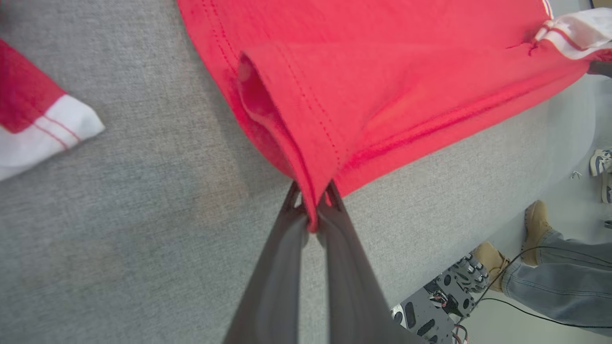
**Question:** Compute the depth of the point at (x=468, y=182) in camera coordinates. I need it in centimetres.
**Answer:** 22.5 centimetres.

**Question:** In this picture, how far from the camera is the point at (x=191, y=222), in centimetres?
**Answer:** 12.3 centimetres.

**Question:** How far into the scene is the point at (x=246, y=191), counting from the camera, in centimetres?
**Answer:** 13.3 centimetres.

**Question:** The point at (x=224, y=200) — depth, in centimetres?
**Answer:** 12.9 centimetres.

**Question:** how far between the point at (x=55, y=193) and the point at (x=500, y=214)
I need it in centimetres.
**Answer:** 39.0 centimetres.

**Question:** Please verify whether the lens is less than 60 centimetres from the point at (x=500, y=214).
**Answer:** Yes.

